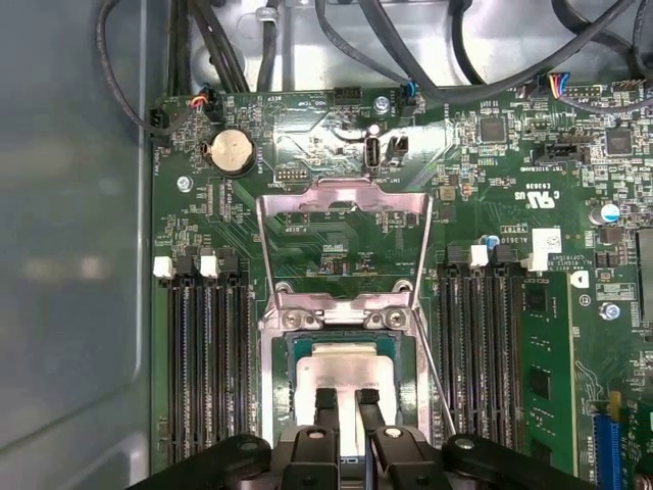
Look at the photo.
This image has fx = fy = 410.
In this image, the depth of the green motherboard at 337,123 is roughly 19 centimetres.
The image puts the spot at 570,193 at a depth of 19 centimetres.
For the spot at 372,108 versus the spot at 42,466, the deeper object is the spot at 372,108.
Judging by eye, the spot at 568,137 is 19 centimetres from the camera.
